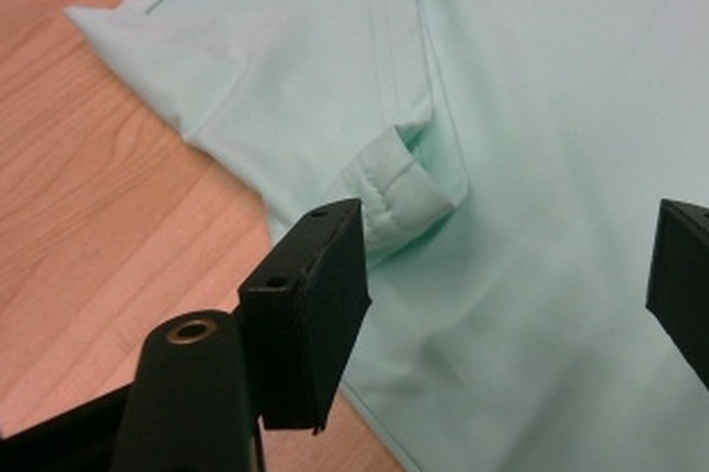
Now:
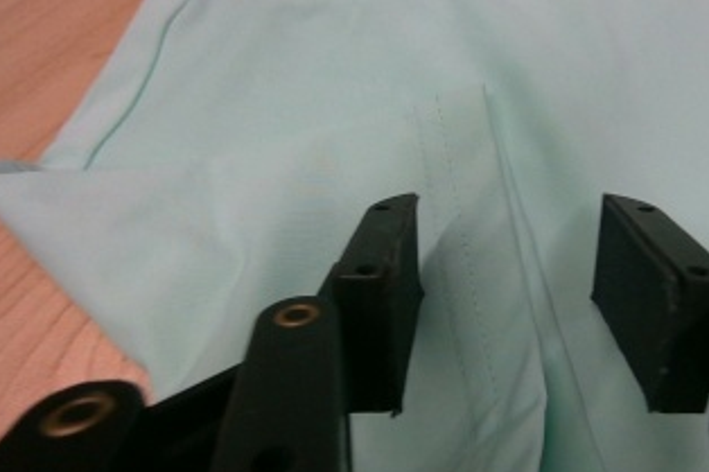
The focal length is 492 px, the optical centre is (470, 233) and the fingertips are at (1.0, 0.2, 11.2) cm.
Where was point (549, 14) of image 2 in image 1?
out of view
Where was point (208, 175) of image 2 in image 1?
[226, 22]
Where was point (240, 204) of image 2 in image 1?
[248, 41]
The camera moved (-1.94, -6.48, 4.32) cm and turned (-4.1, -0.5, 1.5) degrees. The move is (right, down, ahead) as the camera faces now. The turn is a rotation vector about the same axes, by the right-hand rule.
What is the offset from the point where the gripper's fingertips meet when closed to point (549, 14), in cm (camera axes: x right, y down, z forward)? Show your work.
In image 1: out of view, so can't triangulate
Depth ~ 14.1 cm
Right of the camera = (x - centre x) * depth / focal length = (549 - 470) * 14.1 / 492 = 2.3 cm
Down from the camera = (y - centre y) * depth / focal length = (14 - 233) * 14.1 / 492 = -6.3 cm
From the fingertips = (right, down, depth) - fingertips = (2.3, -6.3, 14.1) - (1.0, 0.2, 11.2) = (1.3, -6.5, 2.9) cm
Would closing now pinch that exact spot? no
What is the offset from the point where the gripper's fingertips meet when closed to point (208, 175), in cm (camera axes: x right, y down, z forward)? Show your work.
In image 1: (226, 22)
Lens distortion: small
Corrected for the turn = (226, 22) rotated by (4.1, 0.5, -1.5) degrees = (217, -13)
Shift in y = -13 - 175 = -188 px
Pixels from centre = -13 - 233 = -246 px
Depth = (focal length * move down - pixels from centre * move ahead) / shift = (492 * (-6.48) - (-246) * 4.32) / (-188) = (-3188.16 - (-1062.72)) / (-188) = -2125.44 / (-188) = 11.3 cm
Right of the camera = (x - centre x) * depth / focal length = (208 - 470) * 11.3 / 492 = -6.0 cm
Down from the camera = (y - centre y) * depth / focal length = (175 - 233) * 11.3 / 492 = -1.3 cm
From the fingertips = (right, down, depth) - fingertips = (-6.0, -1.3, 11.3) - (1.0, 0.2, 11.2) = (-7.0, -1.5, 0.1) cm
Would closing now pinch that exact spot? no
